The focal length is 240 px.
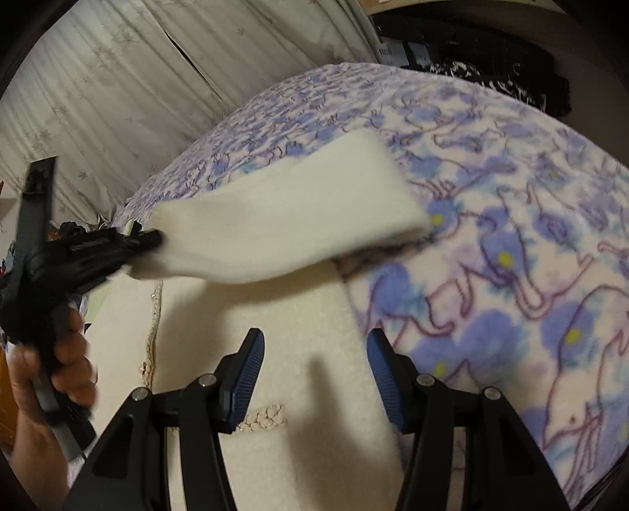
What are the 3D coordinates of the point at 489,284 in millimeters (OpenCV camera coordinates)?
(121, 10, 136)

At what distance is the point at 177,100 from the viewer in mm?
874

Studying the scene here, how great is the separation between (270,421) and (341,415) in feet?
0.169

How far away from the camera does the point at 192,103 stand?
3.037 feet

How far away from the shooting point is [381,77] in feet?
1.456

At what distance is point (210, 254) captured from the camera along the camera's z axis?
19.8 centimetres

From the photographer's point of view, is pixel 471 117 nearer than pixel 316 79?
Yes

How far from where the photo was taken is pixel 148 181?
42.15 inches

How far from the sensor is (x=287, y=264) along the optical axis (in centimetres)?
18.7

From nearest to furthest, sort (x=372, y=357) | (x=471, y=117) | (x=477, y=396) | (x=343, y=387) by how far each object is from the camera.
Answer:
(x=477, y=396), (x=372, y=357), (x=343, y=387), (x=471, y=117)

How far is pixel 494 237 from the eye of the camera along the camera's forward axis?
15.0 centimetres

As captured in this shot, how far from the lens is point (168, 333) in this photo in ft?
0.839

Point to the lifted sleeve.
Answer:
(283, 220)

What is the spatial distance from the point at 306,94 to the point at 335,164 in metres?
0.539

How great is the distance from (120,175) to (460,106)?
166.3 centimetres

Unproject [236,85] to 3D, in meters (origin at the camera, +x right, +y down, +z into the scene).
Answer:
(-0.411, -0.962, 0.934)

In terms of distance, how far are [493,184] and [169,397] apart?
28.1 cm

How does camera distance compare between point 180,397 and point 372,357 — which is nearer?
point 180,397
